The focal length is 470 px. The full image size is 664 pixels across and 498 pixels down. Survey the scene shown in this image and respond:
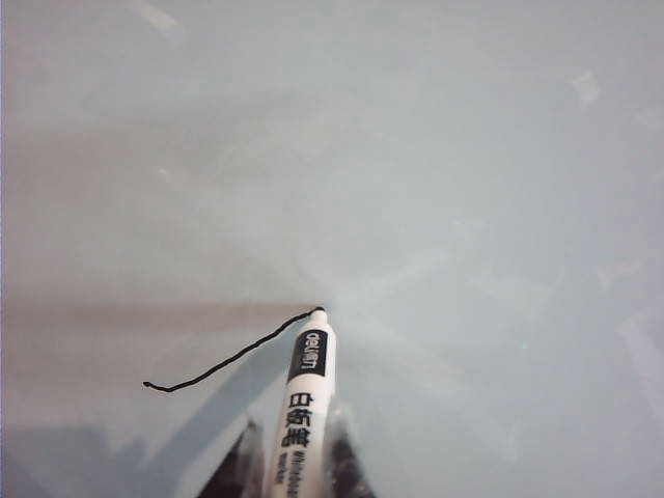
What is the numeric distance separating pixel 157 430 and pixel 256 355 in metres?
0.07

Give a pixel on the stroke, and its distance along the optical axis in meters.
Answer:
[223, 364], 0.223 meters

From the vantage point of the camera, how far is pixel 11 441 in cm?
26.6

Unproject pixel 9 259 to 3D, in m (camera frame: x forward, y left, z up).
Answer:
(0.233, 0.161, -0.006)

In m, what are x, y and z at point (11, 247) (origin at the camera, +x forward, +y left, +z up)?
(0.231, 0.159, 0.000)

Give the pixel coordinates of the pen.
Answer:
[301, 405]

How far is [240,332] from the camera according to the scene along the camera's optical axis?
0.22 m

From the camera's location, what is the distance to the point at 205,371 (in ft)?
0.74

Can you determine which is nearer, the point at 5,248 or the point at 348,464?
the point at 348,464

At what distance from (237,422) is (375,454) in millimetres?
69

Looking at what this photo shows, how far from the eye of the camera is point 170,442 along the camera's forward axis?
0.792 feet

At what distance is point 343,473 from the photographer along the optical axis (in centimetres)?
8.4

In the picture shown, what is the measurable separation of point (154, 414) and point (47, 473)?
0.285 feet

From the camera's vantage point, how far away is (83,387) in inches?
9.59

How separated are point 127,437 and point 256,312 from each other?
0.11 metres

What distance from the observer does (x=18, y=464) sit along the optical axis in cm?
26.6

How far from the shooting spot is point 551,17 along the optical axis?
0.19 metres
